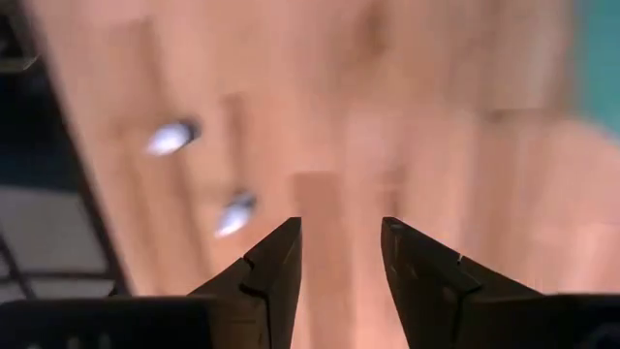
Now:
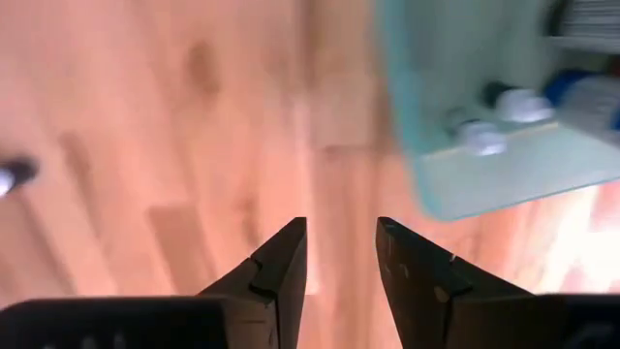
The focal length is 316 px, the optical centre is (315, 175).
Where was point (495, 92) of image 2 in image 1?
out of view
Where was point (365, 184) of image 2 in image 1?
[529, 156]
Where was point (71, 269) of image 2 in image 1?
[207, 236]
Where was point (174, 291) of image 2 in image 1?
hidden
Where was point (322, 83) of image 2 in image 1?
[499, 40]
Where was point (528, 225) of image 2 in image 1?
out of view
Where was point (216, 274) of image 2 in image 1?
[347, 251]
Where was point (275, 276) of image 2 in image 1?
on the gripper
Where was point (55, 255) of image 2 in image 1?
[196, 220]
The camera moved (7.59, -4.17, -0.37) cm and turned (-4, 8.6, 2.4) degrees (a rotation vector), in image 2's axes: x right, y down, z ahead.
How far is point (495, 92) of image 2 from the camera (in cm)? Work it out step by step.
Match in image 1: out of view, so can't triangulate
Depth by eye ≈ 20.9 cm
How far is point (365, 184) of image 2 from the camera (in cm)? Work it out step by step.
Match in image 1: (529, 156)
Lens distortion: small
With the camera's turn undone = (529, 156) rotated by (4, -8.6, -2.4) degrees = (466, 129)
Shift in x = 466 - 365 = 101 px
Pixels from centre = 466 - 315 = 151 px
Depth = (focal length · move right - pixels from centre · move ahead) / shift = (316 · 7.59 - 151 · (-0.37)) / 101 = (2398.44 - (-55.87)) / 101 = 2454.31 / 101 = 24.3 cm
